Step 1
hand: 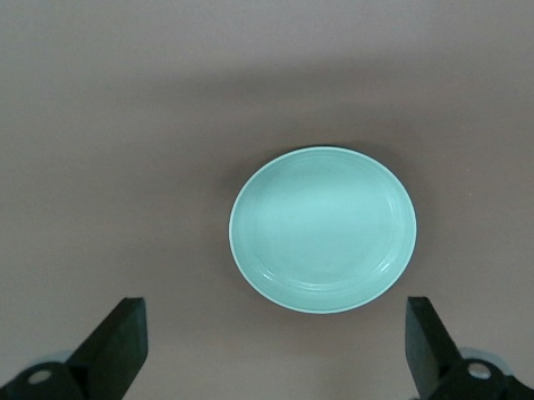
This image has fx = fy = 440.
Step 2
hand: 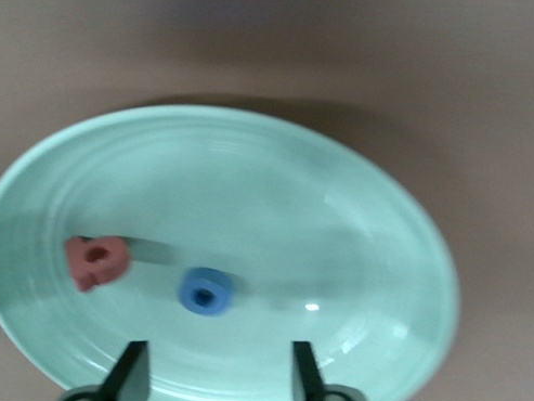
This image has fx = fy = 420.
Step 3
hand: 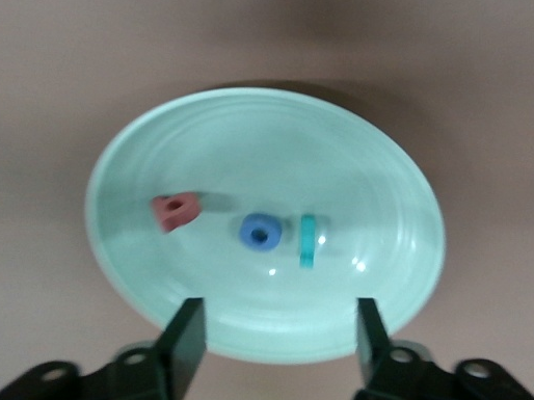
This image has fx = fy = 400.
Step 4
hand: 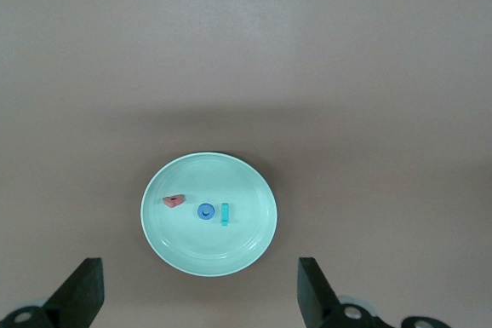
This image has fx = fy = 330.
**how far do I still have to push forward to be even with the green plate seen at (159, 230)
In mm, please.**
The green plate seen at (159, 230): 326 mm.

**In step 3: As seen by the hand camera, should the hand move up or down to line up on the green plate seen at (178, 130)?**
Up from the camera's view.

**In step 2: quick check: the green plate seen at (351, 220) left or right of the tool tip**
I'm going with right.

